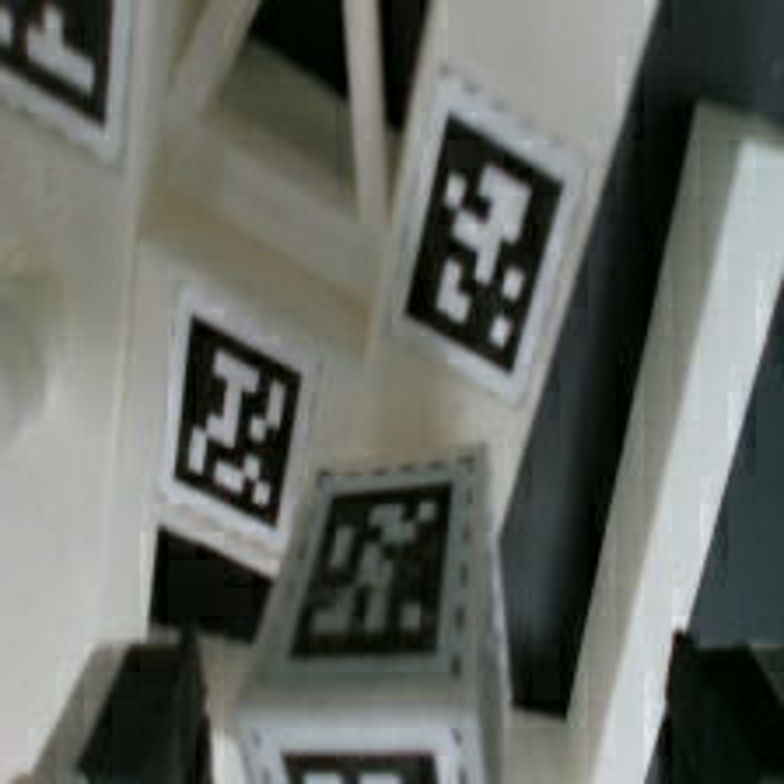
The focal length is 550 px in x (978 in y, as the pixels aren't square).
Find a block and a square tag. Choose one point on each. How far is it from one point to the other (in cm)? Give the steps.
Block: at (379, 659), depth ≈ 7.5 cm
Square tag: at (484, 236), depth ≈ 9.8 cm
Gap across the image ≈ 4.0 cm
Depth gap = 9.8 − 7.5 = 2.3 cm
Straight-line distance = √(gap across the image² + depth gap²) = √(4.0² + 2.3²) = 4.6 cm
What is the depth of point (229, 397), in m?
0.11
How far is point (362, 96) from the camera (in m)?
0.10
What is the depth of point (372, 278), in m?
0.11
